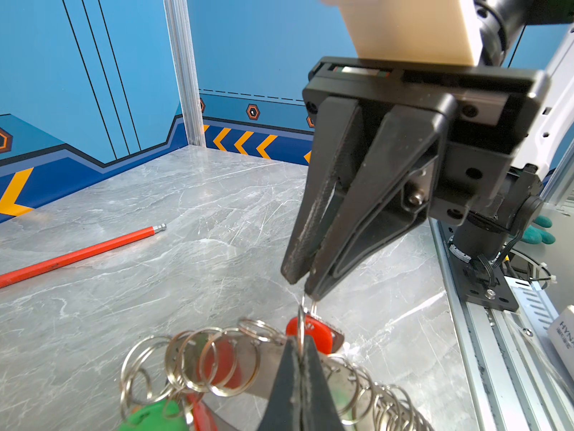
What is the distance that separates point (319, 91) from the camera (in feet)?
0.386

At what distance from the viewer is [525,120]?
82mm

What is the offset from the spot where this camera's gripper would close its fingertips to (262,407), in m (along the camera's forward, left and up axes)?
(0.124, 0.026, -0.110)

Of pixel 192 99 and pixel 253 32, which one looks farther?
pixel 192 99

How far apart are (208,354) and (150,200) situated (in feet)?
1.579

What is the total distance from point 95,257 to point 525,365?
55.5 centimetres

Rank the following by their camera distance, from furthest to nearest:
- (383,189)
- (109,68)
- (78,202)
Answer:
(109,68), (78,202), (383,189)

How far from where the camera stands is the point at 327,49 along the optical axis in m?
0.597

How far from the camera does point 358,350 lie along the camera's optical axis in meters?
0.260

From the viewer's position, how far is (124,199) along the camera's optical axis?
1.644ft

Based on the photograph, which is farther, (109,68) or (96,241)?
(109,68)

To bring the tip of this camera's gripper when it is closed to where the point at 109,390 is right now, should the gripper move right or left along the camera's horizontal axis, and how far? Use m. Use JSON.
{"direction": "left", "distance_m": 0.163}

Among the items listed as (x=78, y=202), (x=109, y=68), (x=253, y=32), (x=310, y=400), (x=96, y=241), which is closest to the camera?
(x=310, y=400)

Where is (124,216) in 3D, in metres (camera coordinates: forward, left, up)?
(0.455, 0.291, -0.001)

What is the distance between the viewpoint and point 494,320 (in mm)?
296

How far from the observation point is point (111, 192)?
525 mm

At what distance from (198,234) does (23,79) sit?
40.8cm

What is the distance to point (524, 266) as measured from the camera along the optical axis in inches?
14.32

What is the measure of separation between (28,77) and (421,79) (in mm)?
653

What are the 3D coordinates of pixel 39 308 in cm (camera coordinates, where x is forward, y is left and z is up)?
(29.8, 28.5, -10.0)

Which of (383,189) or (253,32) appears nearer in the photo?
(383,189)

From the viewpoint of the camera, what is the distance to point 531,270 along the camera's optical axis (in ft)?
1.171

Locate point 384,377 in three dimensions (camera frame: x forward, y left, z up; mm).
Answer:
(238, -98, -151)

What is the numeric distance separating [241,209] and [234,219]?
37mm

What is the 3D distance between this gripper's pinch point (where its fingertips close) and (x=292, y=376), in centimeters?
2.3

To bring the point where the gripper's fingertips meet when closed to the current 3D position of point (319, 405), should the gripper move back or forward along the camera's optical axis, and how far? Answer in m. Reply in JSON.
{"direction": "back", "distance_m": 0.032}

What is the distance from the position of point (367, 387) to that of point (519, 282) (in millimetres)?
388
